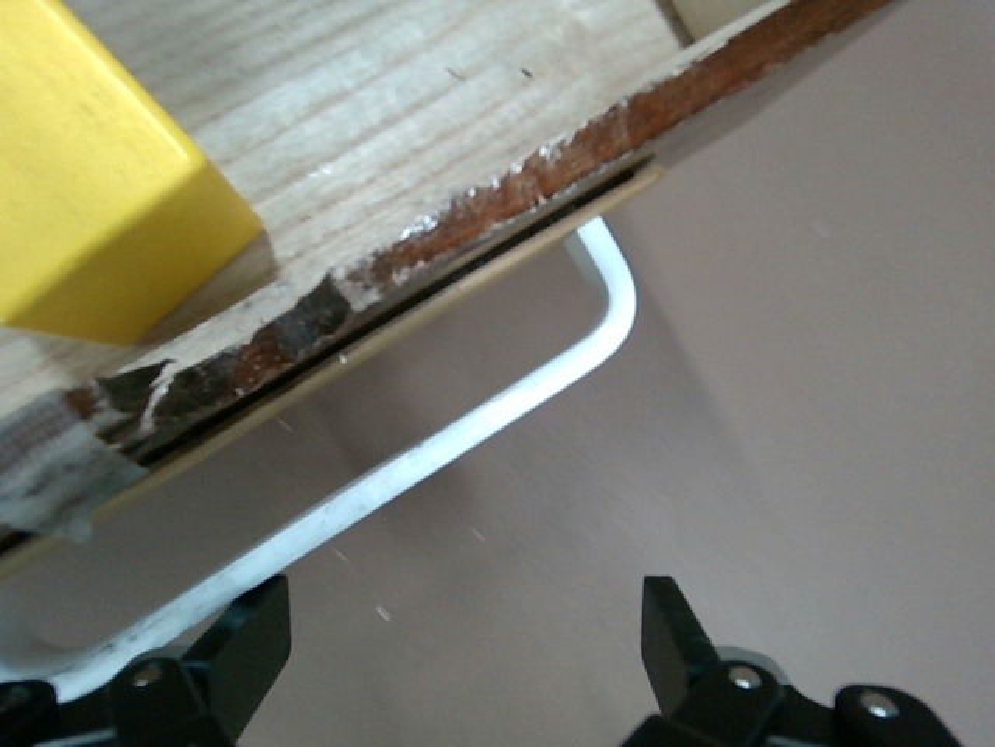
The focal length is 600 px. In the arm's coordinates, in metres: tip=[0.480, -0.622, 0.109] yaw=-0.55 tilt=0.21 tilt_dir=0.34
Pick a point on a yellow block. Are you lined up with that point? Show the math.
Yellow block: pixel (118, 218)
Going straight down, the gripper lands at: (447, 532)
Offset right in the image ≈ -0.061 m
Offset up in the image ≈ 0.086 m
Image right, in the arm's axes = (cos(yaw), sin(yaw)) = (cos(-0.55), sin(-0.55)) = (0.853, -0.523)
Image up, in the arm's axes = (-sin(yaw), cos(yaw)) = (0.523, 0.853)
Move = offset right · image right + offset up · image up = -0.061 · (0.853, -0.523) + 0.086 · (0.523, 0.853) = (-0.007, 0.105) m
Target = tip + move = (0.480, -0.622) + (-0.007, 0.105) = (0.473, -0.517) m
Length of the move = √((-0.007)² + 0.105²) = 0.105 m
Lined up (within 0.02 m)? 0.105 ≥ 0.02, so no
